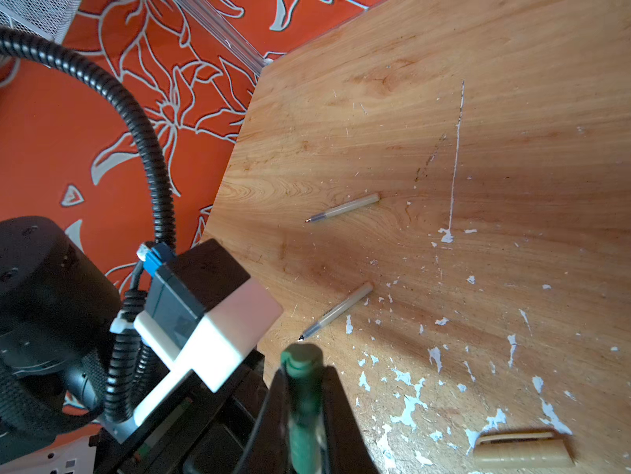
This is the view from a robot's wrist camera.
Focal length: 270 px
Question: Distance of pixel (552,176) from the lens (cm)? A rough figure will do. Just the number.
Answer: 23

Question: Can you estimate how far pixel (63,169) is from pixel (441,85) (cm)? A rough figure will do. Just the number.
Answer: 67

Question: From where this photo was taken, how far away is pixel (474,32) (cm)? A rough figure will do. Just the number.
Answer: 32

